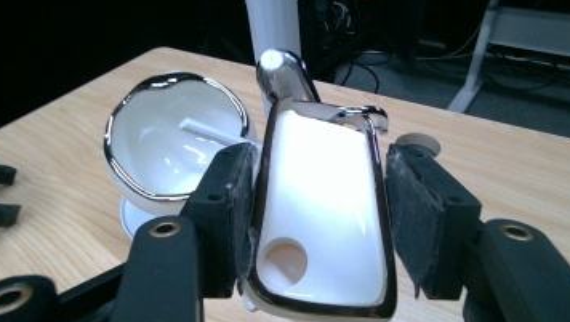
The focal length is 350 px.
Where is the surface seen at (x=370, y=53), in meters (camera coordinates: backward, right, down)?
(-1.999, 0.496, -0.621)

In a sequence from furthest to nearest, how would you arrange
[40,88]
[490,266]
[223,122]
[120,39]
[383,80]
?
[383,80], [120,39], [40,88], [223,122], [490,266]

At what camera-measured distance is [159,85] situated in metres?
0.301

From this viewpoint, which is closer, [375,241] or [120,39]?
[375,241]

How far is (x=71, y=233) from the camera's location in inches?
14.07

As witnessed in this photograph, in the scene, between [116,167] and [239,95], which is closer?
[116,167]

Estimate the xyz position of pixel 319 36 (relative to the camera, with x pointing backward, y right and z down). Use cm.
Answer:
(-176.5, 17.6, -63.6)

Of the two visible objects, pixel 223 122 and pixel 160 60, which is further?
pixel 160 60

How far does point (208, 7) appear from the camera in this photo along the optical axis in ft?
4.787

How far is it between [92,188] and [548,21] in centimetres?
155.2

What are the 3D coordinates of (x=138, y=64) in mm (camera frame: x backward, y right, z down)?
(-657, -275, -181)

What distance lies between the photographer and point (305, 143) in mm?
99

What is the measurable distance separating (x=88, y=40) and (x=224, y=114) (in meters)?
0.983

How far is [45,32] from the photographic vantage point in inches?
38.16

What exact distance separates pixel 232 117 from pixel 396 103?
243 mm

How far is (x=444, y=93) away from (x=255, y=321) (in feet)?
5.340

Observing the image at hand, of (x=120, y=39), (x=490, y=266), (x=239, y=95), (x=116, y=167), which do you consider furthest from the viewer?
(x=120, y=39)

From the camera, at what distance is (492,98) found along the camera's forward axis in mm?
1541

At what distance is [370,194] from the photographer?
88 mm

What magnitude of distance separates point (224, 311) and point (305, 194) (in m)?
0.223

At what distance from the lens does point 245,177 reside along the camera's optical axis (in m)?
0.090

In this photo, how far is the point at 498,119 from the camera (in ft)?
4.677
